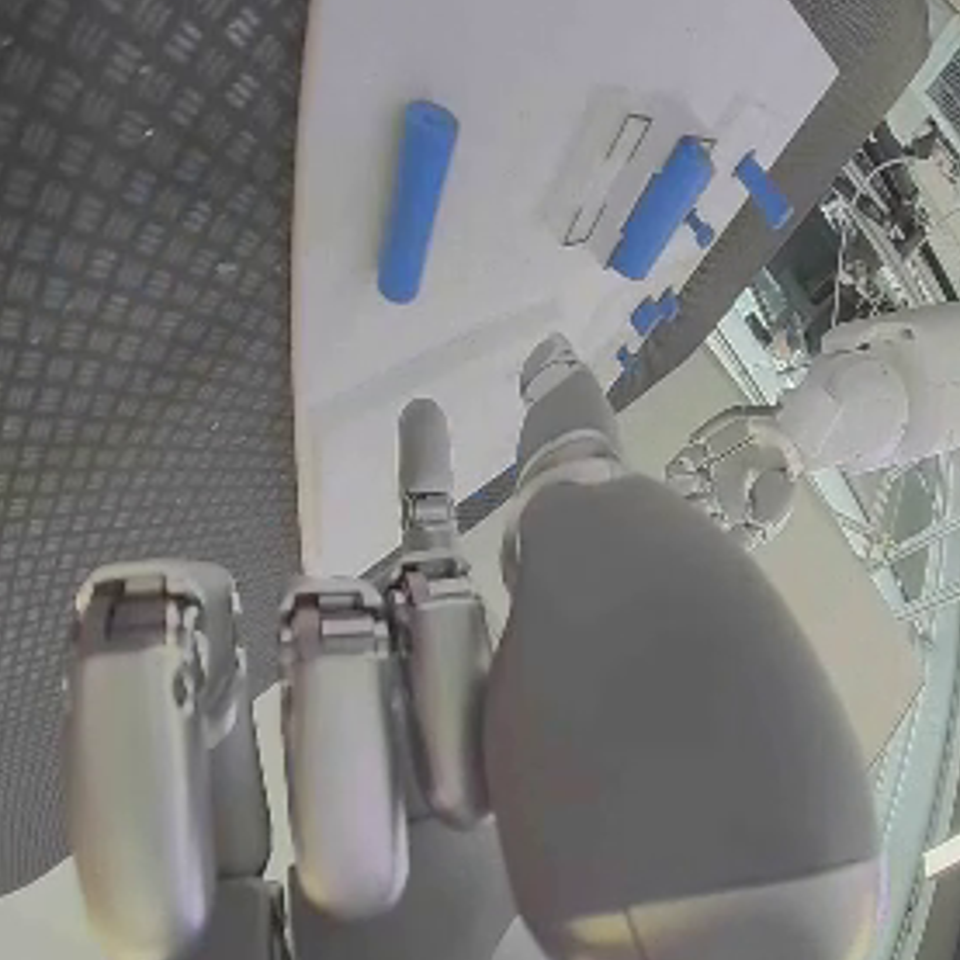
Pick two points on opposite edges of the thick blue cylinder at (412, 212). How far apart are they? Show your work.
True size ≈ 4.9 cm
Opposite edges: (395, 298), (434, 105)
Size in pixels = √((434 − 395)² + (298 − 105)²) = 197 px
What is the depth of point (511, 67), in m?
0.112
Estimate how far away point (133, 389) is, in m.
0.104
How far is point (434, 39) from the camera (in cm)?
9.2
